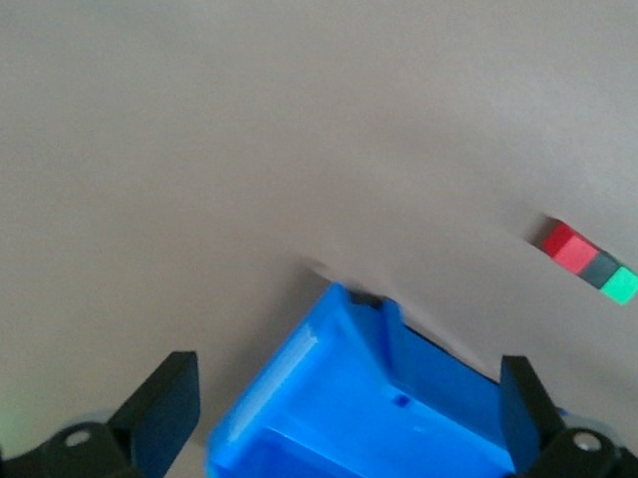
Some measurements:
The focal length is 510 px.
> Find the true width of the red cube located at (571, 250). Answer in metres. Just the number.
0.046
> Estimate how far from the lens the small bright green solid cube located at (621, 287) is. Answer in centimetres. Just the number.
52.2
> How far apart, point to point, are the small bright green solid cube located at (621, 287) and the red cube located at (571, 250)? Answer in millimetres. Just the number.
69
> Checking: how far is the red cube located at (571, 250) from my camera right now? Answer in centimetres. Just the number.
51.1
